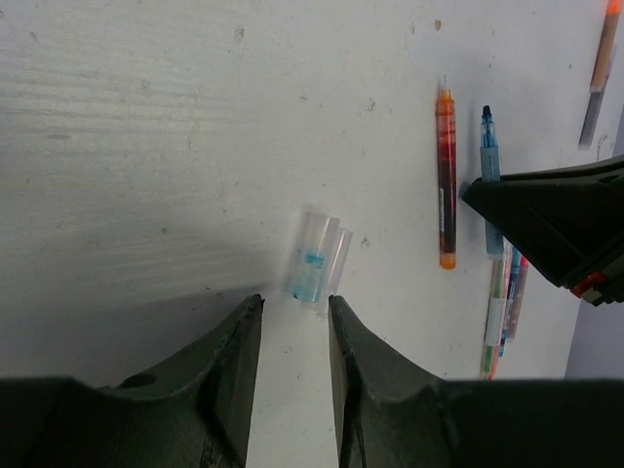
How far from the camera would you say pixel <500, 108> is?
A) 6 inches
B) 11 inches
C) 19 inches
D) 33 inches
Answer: B
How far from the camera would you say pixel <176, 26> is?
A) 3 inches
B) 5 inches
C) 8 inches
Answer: B
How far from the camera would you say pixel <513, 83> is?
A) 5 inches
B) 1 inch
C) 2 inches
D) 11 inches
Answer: D
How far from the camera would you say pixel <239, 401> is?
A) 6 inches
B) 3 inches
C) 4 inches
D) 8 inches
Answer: C
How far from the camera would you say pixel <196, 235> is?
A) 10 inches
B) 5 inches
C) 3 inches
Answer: B
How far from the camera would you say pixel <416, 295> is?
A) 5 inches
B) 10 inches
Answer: B
